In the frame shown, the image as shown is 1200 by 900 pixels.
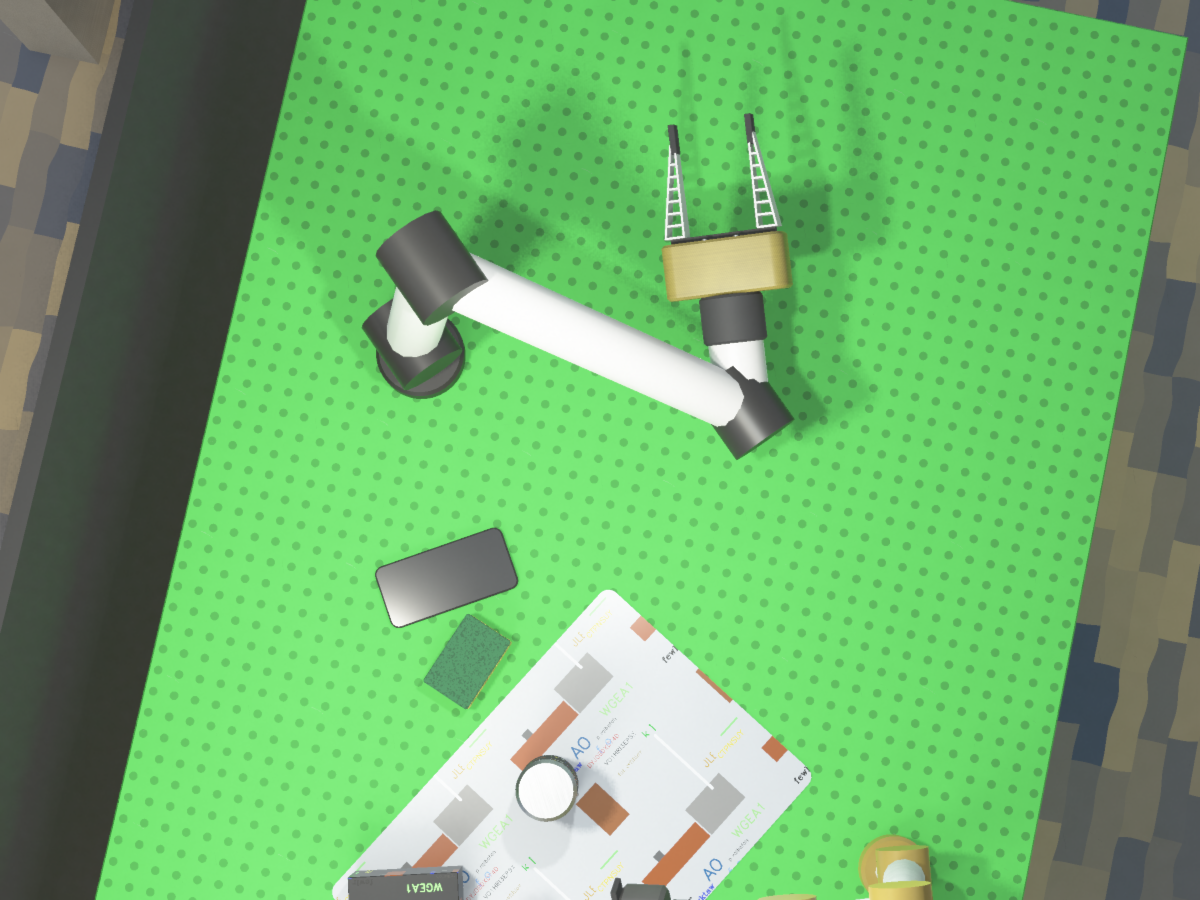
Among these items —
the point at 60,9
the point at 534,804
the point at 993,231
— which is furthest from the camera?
the point at 60,9

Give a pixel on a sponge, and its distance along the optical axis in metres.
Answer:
(467,661), 2.351 metres

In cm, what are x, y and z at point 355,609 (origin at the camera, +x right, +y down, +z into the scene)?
(-27.7, 18.1, 239.4)

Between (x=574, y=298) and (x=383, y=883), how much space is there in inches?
27.16

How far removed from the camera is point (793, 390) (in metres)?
2.42

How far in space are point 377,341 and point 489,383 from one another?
0.620ft

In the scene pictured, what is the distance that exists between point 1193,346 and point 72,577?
171.0cm

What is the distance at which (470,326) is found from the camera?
95.52 inches

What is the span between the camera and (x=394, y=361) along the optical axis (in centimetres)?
226.8

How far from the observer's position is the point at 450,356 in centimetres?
228.2

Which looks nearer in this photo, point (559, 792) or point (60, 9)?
point (559, 792)

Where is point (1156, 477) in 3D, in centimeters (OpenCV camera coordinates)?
(83.0, 4.1, 315.1)

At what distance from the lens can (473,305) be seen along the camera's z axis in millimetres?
2047

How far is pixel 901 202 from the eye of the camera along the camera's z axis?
2.44 meters

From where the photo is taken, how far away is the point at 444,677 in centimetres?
234.9

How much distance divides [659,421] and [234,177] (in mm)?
718

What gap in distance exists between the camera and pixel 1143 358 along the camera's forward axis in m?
3.17

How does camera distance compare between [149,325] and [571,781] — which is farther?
[149,325]
